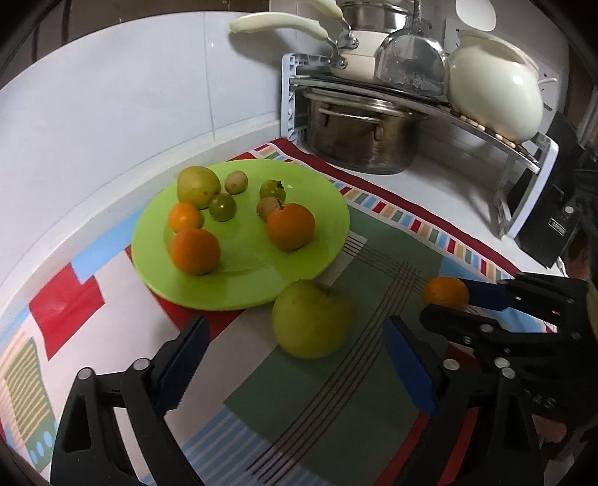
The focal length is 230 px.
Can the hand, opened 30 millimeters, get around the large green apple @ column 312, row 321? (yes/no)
no
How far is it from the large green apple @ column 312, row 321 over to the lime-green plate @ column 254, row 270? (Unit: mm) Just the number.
79
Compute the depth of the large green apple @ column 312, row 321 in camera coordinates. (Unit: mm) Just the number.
118
